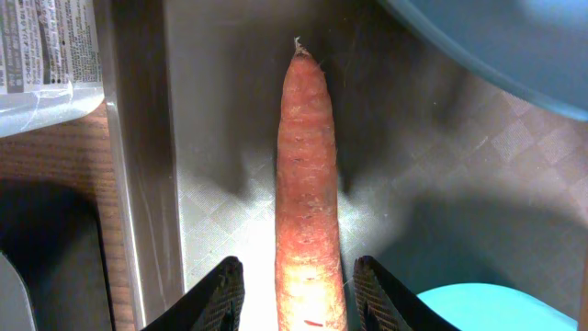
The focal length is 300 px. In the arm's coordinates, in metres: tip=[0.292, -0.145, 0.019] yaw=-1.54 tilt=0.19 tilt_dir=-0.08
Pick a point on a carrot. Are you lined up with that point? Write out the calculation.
Carrot: at (309, 279)
Spot straight below the gripper: (293, 264)
Gap right in the picture: about 0.005 m
Gap up in the picture: about -0.006 m
Picture right, in the arm's axes = (cos(yaw), sin(yaw)) = (cos(-1.54), sin(-1.54)) = (0.031, -1.000)
Picture up, in the arm's axes = (-sin(yaw), cos(yaw)) = (1.000, 0.031)
Move = gap right * picture right + gap up * picture up = 0.005 * (0.031, -1.000) + (-0.006) * (1.000, 0.031) = (-0.006, -0.005) m
Goal = tip + move = (0.292, -0.145) + (-0.006, -0.005) = (0.286, -0.150) m
Length of the move = sqrt((-0.006)^2 + (-0.005)^2) = 0.008 m
Lined up (within 0.02 m)? 0.008 < 0.02, so yes
